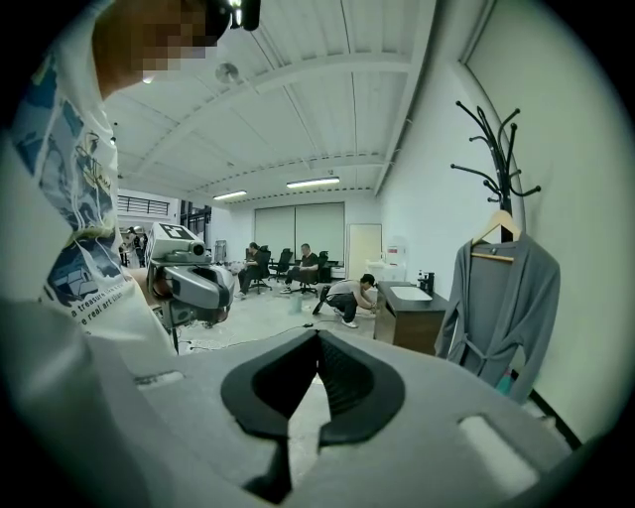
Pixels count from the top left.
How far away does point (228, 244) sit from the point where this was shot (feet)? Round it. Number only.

17

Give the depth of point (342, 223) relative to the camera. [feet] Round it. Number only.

14

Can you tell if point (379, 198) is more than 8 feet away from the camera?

yes

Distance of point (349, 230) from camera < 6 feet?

no

